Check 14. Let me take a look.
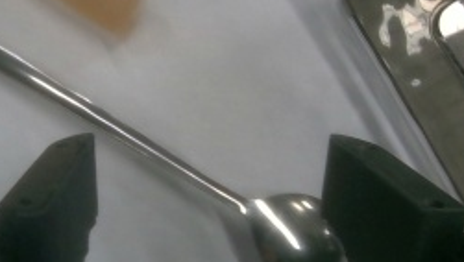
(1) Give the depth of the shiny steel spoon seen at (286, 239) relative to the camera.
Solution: 6.0 inches.
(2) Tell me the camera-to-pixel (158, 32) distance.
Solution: 6.3 inches.
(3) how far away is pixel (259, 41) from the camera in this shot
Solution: 6.9 inches.
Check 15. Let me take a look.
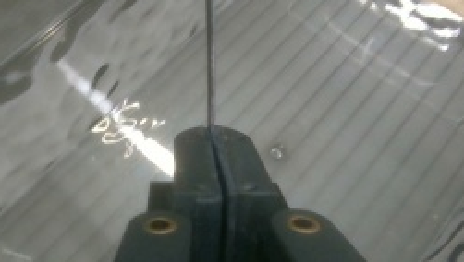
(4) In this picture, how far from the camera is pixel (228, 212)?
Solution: 3.0 inches.
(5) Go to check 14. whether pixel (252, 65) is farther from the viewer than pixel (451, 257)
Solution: Yes.
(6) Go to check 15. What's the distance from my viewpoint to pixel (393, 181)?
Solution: 7.7 inches.
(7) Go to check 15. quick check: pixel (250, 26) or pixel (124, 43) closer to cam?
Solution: Pixel (124, 43).
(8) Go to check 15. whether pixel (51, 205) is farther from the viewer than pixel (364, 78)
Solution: No.
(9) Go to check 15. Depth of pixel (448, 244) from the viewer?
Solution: 6.8 inches.
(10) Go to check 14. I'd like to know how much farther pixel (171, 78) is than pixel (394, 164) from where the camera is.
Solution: 2.8 inches.
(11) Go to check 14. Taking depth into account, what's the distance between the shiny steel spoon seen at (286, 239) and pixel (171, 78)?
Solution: 2.9 inches.
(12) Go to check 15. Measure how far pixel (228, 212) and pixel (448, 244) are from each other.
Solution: 5.3 inches.
